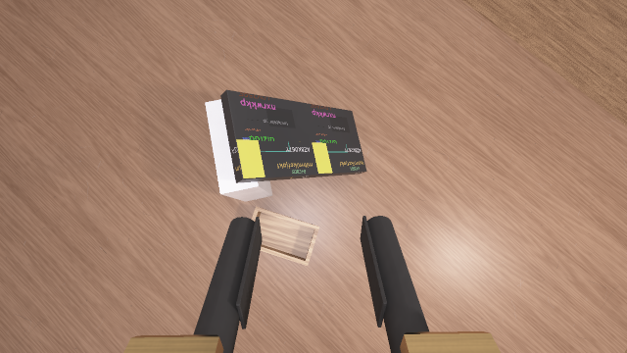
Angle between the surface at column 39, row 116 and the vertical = 90 deg
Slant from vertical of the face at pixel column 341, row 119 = 48 deg
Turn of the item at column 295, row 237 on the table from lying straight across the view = 18 deg
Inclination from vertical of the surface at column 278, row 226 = 90 deg
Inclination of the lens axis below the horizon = 81 deg
